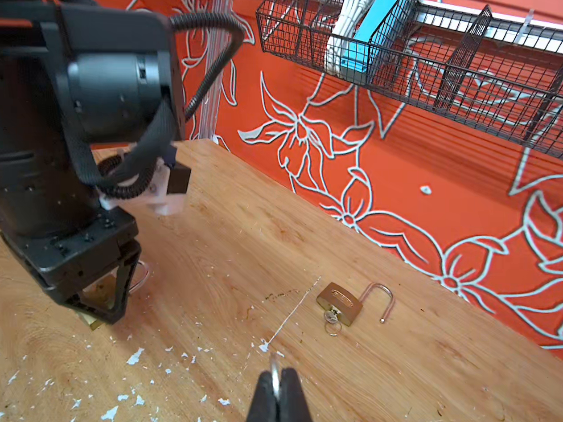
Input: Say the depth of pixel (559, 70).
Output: 40.3cm
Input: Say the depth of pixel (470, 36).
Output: 46.3cm
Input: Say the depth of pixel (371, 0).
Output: 49.4cm
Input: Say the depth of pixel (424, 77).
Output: 54.1cm
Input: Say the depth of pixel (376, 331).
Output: 42.8cm
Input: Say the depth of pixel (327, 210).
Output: 72.6cm
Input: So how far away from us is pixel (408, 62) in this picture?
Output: 54.9cm
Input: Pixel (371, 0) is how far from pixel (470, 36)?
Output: 16.3cm
